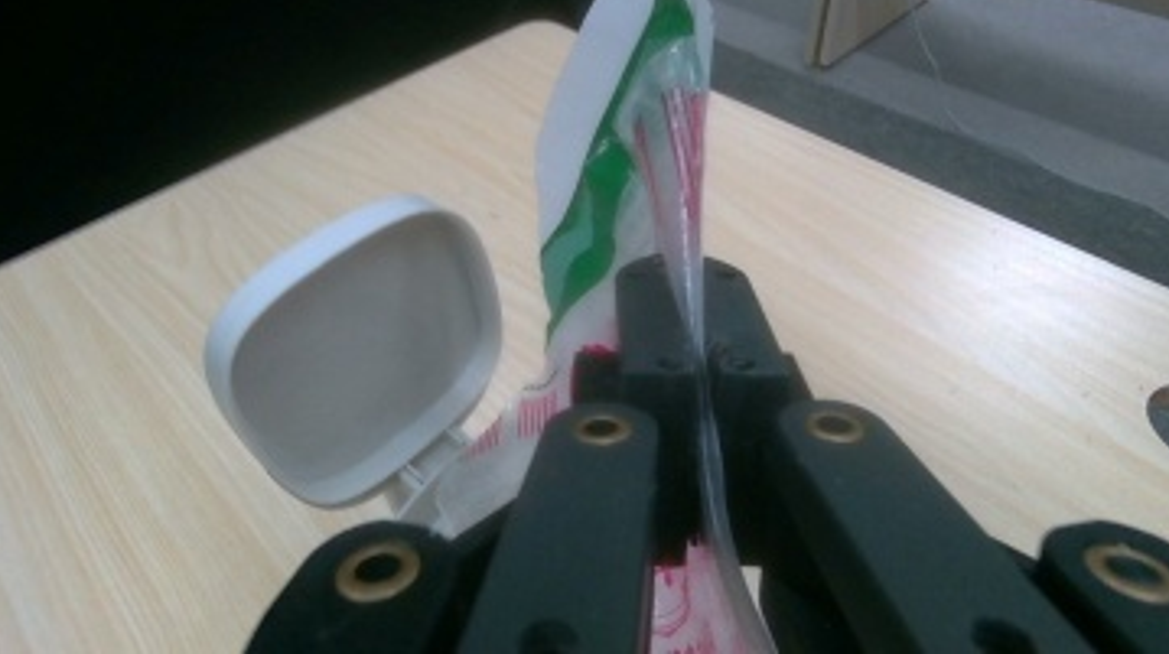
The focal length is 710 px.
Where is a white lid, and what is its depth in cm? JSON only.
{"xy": [353, 340], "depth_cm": 17.8}
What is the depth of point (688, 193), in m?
0.107
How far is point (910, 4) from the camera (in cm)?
190.0
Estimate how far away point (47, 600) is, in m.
0.282
